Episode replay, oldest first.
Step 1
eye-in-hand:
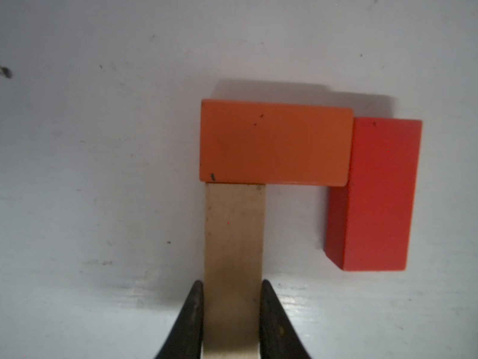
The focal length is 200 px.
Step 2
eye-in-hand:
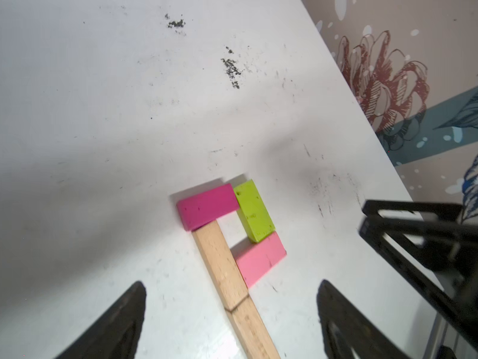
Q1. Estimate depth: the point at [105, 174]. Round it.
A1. 18 centimeters

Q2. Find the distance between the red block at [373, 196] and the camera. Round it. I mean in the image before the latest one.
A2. 8 centimeters

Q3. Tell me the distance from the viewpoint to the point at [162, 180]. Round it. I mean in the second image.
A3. 20 centimeters

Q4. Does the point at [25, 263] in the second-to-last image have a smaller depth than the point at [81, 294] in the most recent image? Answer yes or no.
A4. yes

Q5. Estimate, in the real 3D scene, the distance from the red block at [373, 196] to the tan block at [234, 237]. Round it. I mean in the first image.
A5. 6 centimeters

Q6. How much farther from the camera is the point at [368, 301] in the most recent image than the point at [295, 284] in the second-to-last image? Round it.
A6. 20 centimeters

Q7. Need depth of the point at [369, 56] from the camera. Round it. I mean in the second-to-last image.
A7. 9 centimeters

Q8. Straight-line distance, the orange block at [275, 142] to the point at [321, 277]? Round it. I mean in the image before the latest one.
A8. 7 centimeters

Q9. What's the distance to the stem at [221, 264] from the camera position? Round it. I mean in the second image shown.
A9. 19 centimeters

